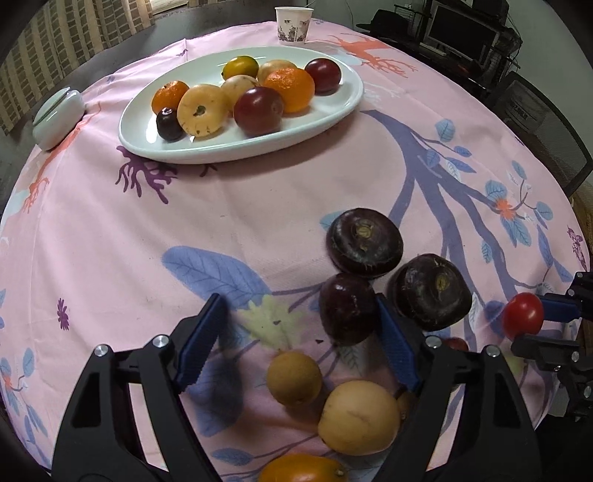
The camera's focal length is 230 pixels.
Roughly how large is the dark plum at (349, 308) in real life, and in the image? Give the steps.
Real size ≈ 2.8 cm
Endpoints: (319, 315), (377, 302)
Size in pixels = sqrt((377 - 319)^2 + (315 - 302)^2) = 59 px
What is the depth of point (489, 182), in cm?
16.4
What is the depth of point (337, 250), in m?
0.117
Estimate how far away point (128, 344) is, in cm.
9.9
